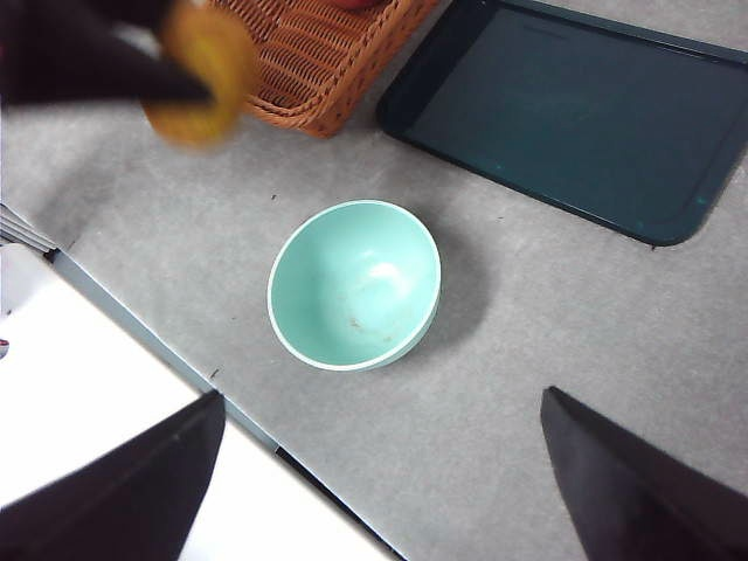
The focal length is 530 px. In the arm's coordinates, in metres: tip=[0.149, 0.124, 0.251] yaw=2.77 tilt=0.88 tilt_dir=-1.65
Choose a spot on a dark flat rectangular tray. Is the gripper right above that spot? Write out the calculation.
Dark flat rectangular tray: at (573, 111)
Going straight down, the gripper lands at: (506, 492)
Error right in the picture ≈ 0.076 m
Error up in the picture ≈ 0.268 m
Picture right, in the arm's axes = (cos(yaw), sin(yaw)) = (cos(2.77), sin(2.77)) = (-0.932, 0.363)
Picture up, in the arm's axes = (-sin(yaw), cos(yaw)) = (-0.363, -0.932)
Move = error right * picture right + error up * picture up = 0.076 * (-0.932, 0.363) + 0.268 * (-0.363, -0.932) = (-0.168, -0.222) m
Goal = tip + move = (0.149, 0.124) + (-0.168, -0.222) = (-0.019, -0.098) m
Distance to move = sqrt((-0.168)^2 + (-0.222)^2) = 0.278 m
Lined up (within 0.02 m)? 0.278 >= 0.02, so no
